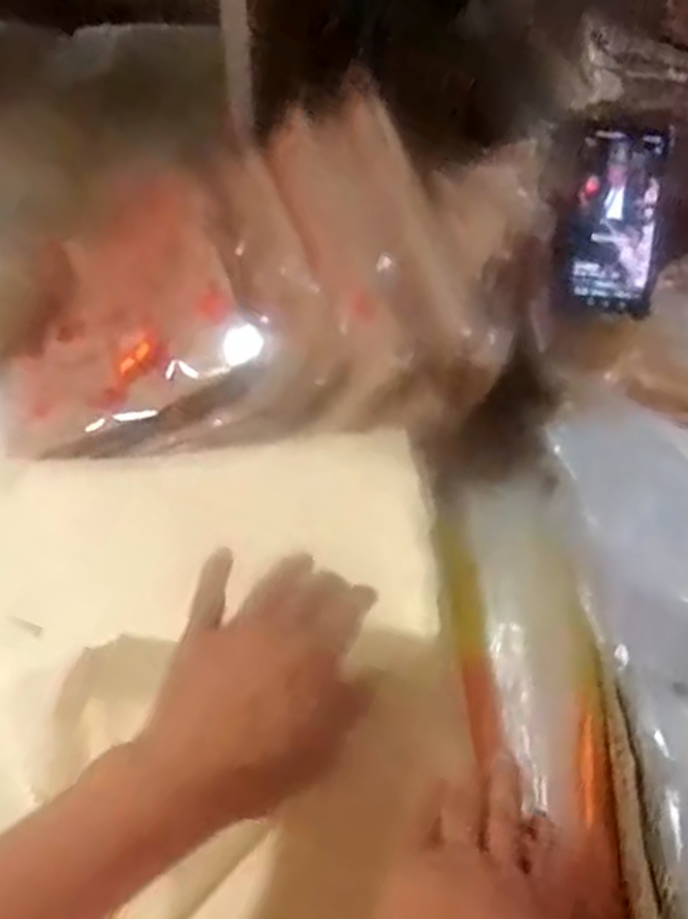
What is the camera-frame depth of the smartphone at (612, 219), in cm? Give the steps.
Edge pixels: (628, 123), (599, 312)
Physical size across the line of sight ≈ 16.1 cm
Size in pixels = √((628 − 599)² + (312 − 123)²) = 191 px
Focal length ≈ 920 px
Depth = focal length × physical size ÷ size in pixels = 920 × 16.1 ÷ 191 = 77.5 cm
